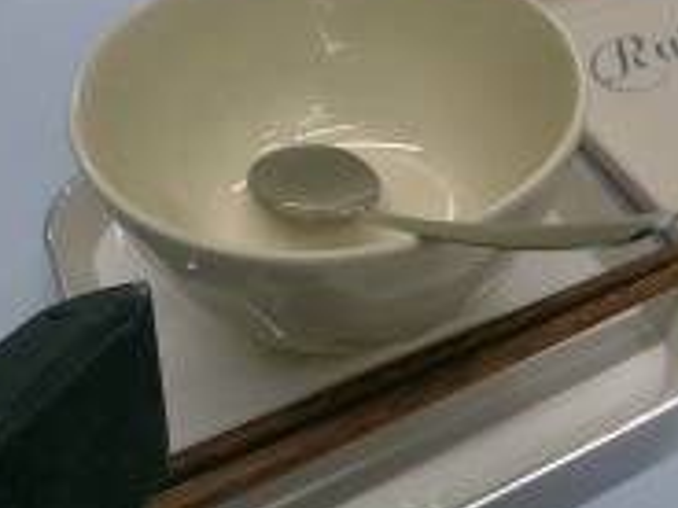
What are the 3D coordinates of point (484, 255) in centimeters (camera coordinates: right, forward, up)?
(3.2, 17.0, 0.0)

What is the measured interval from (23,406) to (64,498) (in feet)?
0.03

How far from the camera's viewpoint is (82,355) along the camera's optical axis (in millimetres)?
82

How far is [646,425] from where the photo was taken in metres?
0.19

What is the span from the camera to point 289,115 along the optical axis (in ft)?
0.81

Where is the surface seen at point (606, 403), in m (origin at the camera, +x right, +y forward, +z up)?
(0.069, 0.200, -0.039)

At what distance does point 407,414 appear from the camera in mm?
182

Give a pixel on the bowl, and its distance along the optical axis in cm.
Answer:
(340, 64), 24.5 cm

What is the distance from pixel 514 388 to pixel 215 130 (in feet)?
0.36

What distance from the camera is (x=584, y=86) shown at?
7.18 inches

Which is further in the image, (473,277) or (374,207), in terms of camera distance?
(374,207)

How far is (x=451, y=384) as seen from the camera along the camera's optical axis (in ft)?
0.61

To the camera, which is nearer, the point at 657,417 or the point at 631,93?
the point at 657,417

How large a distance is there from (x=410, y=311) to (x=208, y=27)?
104 mm

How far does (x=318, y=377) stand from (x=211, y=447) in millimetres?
44

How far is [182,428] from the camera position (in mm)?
205

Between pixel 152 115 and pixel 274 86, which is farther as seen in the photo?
pixel 274 86

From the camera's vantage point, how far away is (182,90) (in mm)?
226
